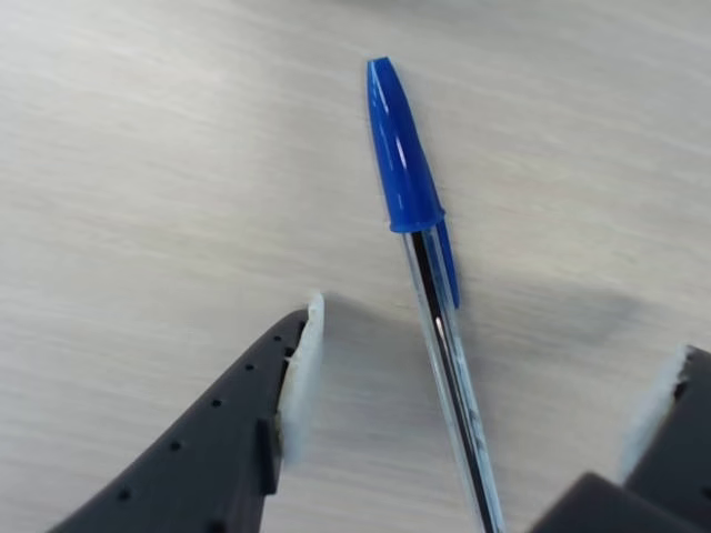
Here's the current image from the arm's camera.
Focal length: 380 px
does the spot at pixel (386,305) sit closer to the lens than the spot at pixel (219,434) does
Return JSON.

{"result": false}

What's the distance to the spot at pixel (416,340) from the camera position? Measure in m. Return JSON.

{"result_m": 0.113}

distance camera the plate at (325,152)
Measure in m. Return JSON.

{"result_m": null}

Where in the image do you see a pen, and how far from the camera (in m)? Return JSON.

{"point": [427, 267], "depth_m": 0.107}

